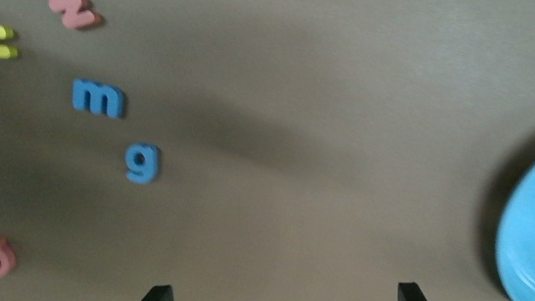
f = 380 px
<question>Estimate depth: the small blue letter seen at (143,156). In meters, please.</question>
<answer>The small blue letter seen at (143,156) sits about 0.319 m away.</answer>
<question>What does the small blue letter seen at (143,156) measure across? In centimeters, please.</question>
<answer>That'd be about 2.6 cm.</answer>
